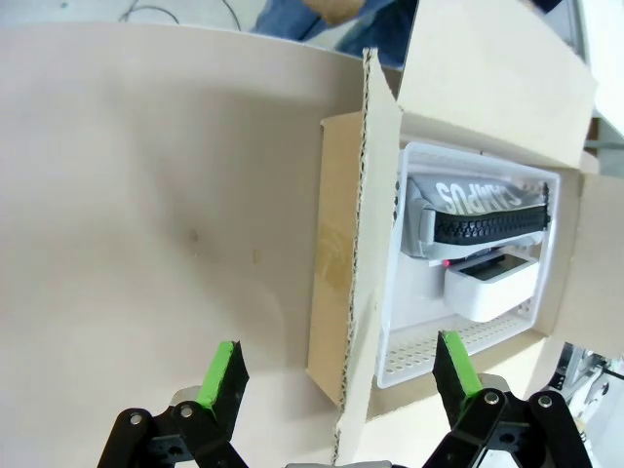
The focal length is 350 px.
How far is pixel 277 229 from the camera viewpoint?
0.980 ft

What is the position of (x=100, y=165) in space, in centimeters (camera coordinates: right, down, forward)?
(-15.9, -5.6, 23.0)

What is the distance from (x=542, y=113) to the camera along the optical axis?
0.267 metres

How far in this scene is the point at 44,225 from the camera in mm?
219

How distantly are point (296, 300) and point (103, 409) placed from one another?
0.705 feet

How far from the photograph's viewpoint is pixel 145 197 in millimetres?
250

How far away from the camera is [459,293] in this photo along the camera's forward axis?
0.367 metres

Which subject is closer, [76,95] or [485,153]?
[76,95]

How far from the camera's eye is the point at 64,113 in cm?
20.9

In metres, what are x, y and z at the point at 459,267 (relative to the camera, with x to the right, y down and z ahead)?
(0.167, 0.032, 0.376)

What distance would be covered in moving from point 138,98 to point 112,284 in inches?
5.75

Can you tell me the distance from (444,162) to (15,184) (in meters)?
0.393

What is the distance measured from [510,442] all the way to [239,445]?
323 millimetres

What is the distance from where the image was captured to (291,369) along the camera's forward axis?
334 mm

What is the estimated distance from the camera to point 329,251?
0.976 ft

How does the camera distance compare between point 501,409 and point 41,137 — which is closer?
point 501,409

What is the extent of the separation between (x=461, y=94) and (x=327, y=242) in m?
0.162

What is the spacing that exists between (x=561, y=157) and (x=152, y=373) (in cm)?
46.0

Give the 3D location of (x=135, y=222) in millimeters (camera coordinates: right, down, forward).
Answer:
(-137, -13, 250)

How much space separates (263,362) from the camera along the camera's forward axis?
1.049ft

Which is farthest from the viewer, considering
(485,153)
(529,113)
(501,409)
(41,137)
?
(485,153)

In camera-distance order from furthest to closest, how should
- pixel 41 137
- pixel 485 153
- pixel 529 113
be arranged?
pixel 485 153 → pixel 529 113 → pixel 41 137
